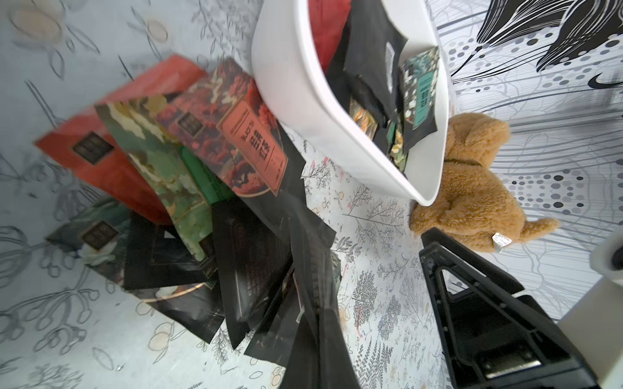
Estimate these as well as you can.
* **nearer of pixel (91, 21) and pixel (495, 342):** Pixel (91, 21)
* **the loose tea bags at (215, 157) camera range:** 10.9 cm
* **pixel (411, 94) distance to camera:** 22.3 cm
* **farther of pixel (421, 123) and pixel (297, 142):** Pixel (421, 123)
* **range to pixel (122, 87):** 9.4 cm
